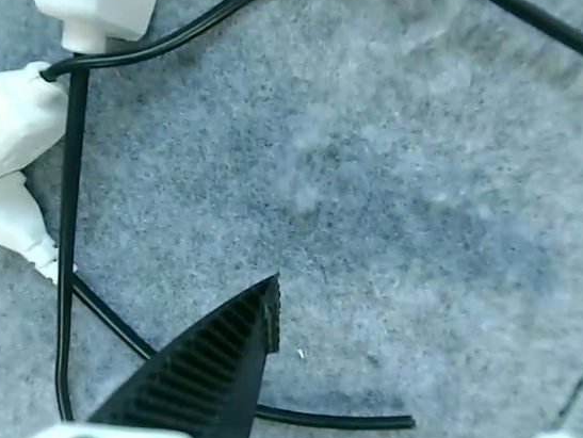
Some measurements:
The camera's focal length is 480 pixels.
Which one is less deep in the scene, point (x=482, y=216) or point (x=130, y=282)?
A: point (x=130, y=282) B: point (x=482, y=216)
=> B
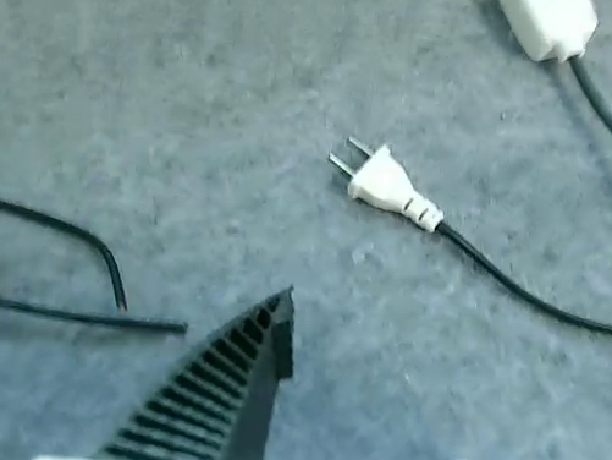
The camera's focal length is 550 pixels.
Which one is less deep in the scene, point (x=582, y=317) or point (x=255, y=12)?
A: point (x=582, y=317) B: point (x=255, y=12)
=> A
